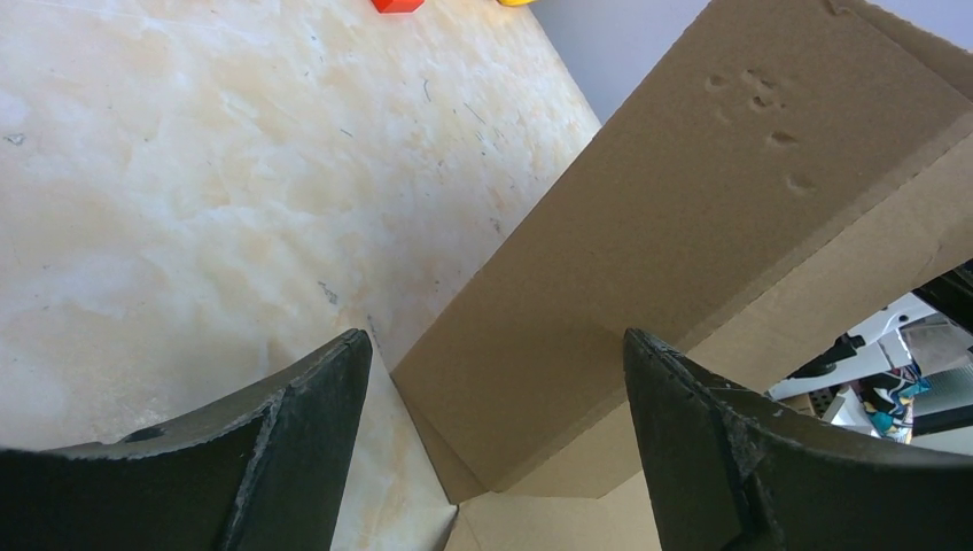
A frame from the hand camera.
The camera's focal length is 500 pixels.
Side offset from my fingertips to the cardboard at (x=687, y=207)? Answer: Right 2.1 in
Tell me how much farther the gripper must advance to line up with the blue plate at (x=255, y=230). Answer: No blue plate in this image
